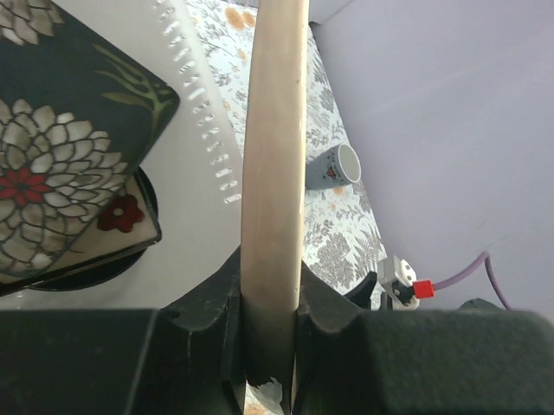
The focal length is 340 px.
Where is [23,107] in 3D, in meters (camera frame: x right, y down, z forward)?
(-0.175, -0.073, 0.238)

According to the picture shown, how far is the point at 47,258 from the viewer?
0.645 feet

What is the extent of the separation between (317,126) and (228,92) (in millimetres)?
226

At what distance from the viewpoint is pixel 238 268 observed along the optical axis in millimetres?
110

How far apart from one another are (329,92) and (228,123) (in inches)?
20.66

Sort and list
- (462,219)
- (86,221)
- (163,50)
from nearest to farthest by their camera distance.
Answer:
(86,221) < (163,50) < (462,219)

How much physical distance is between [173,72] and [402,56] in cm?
58.0

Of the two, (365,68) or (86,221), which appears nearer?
(86,221)

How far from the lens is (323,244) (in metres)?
0.61

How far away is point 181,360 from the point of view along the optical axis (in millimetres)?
43

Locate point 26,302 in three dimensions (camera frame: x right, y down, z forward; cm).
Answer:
(-17.1, 6.4, 23.5)

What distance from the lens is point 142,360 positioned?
3.1 cm

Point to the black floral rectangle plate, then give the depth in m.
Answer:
(52, 165), 0.232 m

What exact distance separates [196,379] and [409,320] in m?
0.03

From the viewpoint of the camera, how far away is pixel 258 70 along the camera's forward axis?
0.261 ft

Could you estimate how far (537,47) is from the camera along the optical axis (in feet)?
1.85

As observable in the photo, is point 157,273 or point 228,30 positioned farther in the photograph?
point 228,30

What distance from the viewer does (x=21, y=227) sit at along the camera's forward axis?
0.20m
